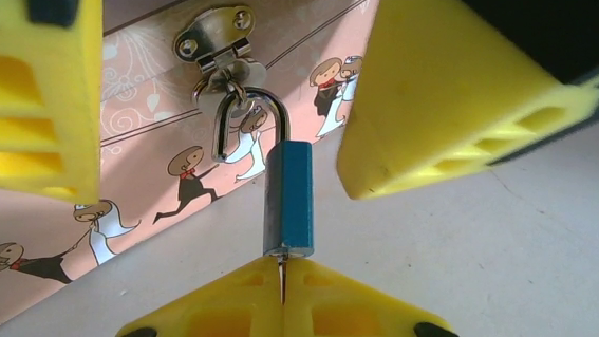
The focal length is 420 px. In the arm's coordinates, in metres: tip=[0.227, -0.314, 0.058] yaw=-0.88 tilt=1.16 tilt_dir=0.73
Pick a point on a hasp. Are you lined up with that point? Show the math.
Hasp: at (219, 49)
Going straight down, the gripper lands at: (285, 281)
Offset right in the image ≈ -0.015 m
Offset up in the image ≈ 0.050 m
Image right, in the arm's axes = (cos(yaw), sin(yaw)) = (cos(-0.88), sin(-0.88)) = (0.637, -0.771)
Image up, in the arm's axes = (-sin(yaw), cos(yaw)) = (0.771, 0.637)
Move = offset right · image right + offset up · image up = -0.015 · (0.637, -0.771) + 0.050 · (0.771, 0.637) = (0.029, 0.043) m
Goal = tip + move = (0.227, -0.314) + (0.029, 0.043) = (0.256, -0.271) m
Distance to move = √(0.029² + 0.043²) = 0.052 m
Lined up (within 0.02 m)? 0.052 ≥ 0.02, so no
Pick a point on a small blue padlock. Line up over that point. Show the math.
Small blue padlock: at (291, 197)
Going straight down, the gripper lands at: (285, 281)
Offset right in the image ≈ 0.002 m
Offset up in the image ≈ 0.012 m
Image right, in the arm's axes = (cos(yaw), sin(yaw)) = (cos(-0.88), sin(-0.88)) = (0.637, -0.771)
Image up, in the arm's axes = (-sin(yaw), cos(yaw)) = (0.771, 0.637)
Move = offset right · image right + offset up · image up = 0.002 · (0.637, -0.771) + 0.012 · (0.771, 0.637) = (0.011, 0.006) m
Goal = tip + move = (0.227, -0.314) + (0.011, 0.006) = (0.238, -0.308) m
Distance to move = √(0.011² + 0.006²) = 0.013 m
Lined up before moving (within 0.02 m)? 0.013 < 0.02, so yes
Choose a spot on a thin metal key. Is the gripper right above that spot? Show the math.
Thin metal key: at (282, 284)
Going straight down, the gripper lands at: (285, 281)
Offset right in the image ≈ 0.000 m
Offset up in the image ≈ -0.006 m
Image right, in the arm's axes = (cos(yaw), sin(yaw)) = (cos(-0.88), sin(-0.88)) = (0.637, -0.771)
Image up, in the arm's axes = (-sin(yaw), cos(yaw)) = (0.771, 0.637)
Move = offset right · image right + offset up · image up = 0.000 · (0.637, -0.771) + (-0.006) · (0.771, 0.637) = (-0.005, -0.004) m
Goal = tip + move = (0.227, -0.314) + (-0.005, -0.004) = (0.222, -0.318) m
Distance to move = √((-0.005)² + (-0.004)²) = 0.006 m
Lined up (within 0.02 m)? 0.006 < 0.02, so yes
